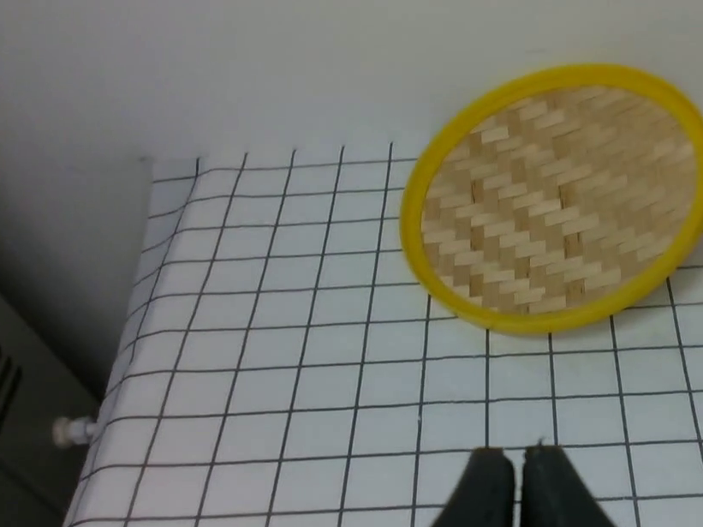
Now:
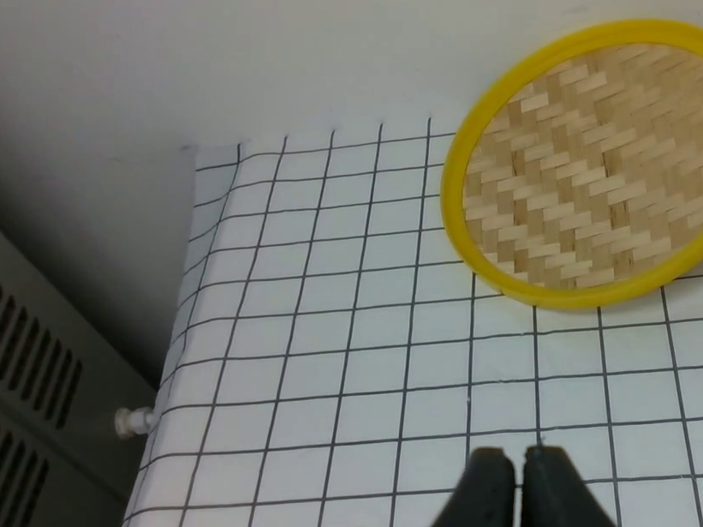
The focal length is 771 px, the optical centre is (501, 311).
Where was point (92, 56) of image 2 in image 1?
[55, 63]
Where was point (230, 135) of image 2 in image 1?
[190, 149]
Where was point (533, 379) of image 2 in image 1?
[484, 400]
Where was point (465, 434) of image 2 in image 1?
[414, 452]
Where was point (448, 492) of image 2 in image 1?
[402, 506]
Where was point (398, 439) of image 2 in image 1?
[347, 456]
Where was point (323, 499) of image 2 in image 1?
[268, 513]
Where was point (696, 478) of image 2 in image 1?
[637, 500]
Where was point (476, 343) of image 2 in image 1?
[429, 363]
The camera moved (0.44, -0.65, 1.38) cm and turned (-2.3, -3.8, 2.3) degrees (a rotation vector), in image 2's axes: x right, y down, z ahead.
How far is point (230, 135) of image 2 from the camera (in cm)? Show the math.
Match in image 1: (190, 149)
Lens distortion: small
With the camera's turn undone = (190, 149) rotated by (2.3, 3.8, -2.3) degrees = (239, 132)
Parallax in x = 239 - 230 = 9 px, too small to triangulate
Depth by eye ≈ 75.9 cm
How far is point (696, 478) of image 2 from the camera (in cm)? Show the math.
Match in image 1: (637, 500)
Lens distortion: small
With the camera's turn undone = (637, 500) rotated by (2.3, 3.8, -2.3) degrees = (696, 463)
Parallax in y = 463 - 478 = -15 px
Pixels from centre = 463 - 311 = 152 px
Depth = (focal length × move down - pixels from centre × move ahead) / parallax = (771 × (-0.65) - 152 × 1.38) / (-15) = (-501.15 - 209.76) / (-15) = -710.91 / (-15) = 47.4 cm
